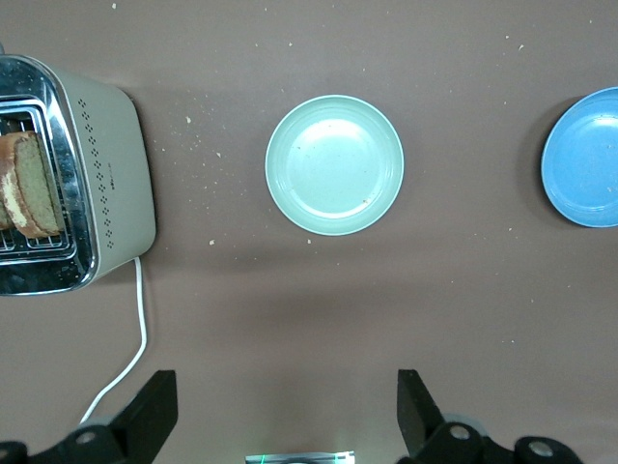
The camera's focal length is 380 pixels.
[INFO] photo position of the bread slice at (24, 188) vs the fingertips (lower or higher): higher
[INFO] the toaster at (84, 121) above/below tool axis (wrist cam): up 16.4 centimetres
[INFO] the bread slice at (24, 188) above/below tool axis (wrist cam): up 9.0 centimetres
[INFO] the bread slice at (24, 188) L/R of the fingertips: left
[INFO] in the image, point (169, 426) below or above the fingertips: below
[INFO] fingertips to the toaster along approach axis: 25.1 centimetres
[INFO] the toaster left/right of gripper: left
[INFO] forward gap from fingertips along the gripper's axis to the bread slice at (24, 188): 19.4 centimetres
